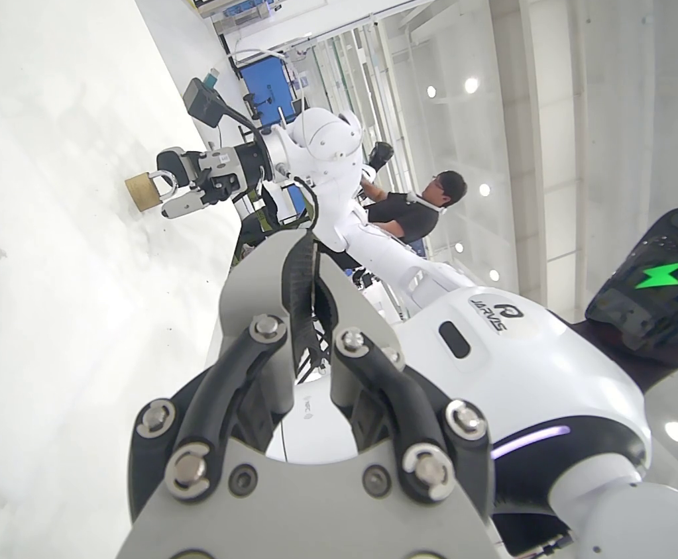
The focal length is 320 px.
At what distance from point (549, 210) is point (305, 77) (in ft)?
13.784

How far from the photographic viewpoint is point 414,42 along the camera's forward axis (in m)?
4.721

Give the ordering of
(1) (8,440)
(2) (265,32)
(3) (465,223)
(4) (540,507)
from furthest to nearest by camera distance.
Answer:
(3) (465,223), (2) (265,32), (4) (540,507), (1) (8,440)

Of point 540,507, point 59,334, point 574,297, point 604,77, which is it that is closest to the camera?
point 59,334

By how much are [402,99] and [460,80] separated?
3.945ft

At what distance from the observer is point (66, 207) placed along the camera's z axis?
0.279 m

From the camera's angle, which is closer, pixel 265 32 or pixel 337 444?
pixel 337 444

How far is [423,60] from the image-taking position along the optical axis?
186.72 inches

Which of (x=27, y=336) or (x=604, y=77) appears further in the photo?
(x=604, y=77)

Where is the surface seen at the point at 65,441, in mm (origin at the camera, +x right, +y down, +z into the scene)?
(-199, 120, 215)

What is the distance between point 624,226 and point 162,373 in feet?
14.355

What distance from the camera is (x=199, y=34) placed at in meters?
3.656

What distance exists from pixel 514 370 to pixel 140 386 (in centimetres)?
40.4

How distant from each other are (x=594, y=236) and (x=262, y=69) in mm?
4934

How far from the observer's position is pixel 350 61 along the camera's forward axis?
16.434 feet

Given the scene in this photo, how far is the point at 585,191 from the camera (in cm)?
353.0

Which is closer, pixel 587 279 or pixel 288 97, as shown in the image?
pixel 587 279

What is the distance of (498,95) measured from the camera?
376.6 cm

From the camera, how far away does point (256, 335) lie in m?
0.087

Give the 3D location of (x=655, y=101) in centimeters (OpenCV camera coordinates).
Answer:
(268.4, -149.1, 251.3)

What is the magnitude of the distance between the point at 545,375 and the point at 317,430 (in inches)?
11.14

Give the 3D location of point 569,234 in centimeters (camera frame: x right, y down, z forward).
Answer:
(276.4, -54.0, 383.8)

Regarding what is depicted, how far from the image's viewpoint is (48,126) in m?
0.278
